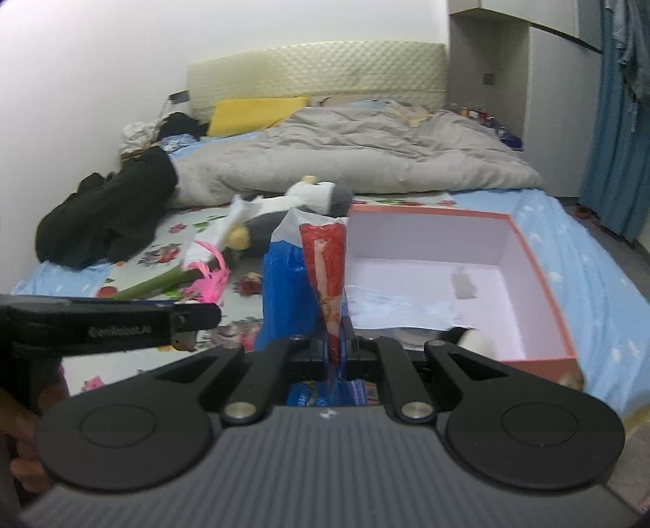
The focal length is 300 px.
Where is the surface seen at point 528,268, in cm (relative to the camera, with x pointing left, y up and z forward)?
(-30.6, -2.2, 39.1)

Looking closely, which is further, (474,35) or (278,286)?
(474,35)

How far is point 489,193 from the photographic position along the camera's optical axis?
2.636ft

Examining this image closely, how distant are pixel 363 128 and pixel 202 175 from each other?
61.0 cm

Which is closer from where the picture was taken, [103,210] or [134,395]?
[134,395]

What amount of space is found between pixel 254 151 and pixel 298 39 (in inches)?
49.51

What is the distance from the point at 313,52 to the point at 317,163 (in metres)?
1.375

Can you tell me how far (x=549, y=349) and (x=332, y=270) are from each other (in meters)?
0.327

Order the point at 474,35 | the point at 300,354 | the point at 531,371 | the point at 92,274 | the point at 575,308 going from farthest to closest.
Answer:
1. the point at 474,35
2. the point at 92,274
3. the point at 575,308
4. the point at 531,371
5. the point at 300,354

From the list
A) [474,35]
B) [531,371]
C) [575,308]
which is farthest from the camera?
[474,35]

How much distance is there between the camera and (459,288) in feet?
1.658

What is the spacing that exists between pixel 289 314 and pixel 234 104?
1.988 meters

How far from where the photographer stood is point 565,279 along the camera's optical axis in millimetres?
478

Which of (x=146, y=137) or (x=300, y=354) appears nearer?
(x=300, y=354)

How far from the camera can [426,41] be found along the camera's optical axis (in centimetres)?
163.1

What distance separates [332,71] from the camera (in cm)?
173.1

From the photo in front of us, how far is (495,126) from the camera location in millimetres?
1647

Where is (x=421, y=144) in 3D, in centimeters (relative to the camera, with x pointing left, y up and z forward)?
(-33.1, 39.1, 99.4)

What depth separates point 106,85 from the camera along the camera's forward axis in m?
1.355

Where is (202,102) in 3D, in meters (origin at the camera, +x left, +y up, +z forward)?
(0.898, 1.076, 1.827)

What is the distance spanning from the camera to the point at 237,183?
82.9 cm

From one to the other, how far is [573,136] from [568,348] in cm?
211.3

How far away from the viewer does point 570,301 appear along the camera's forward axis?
1.399ft
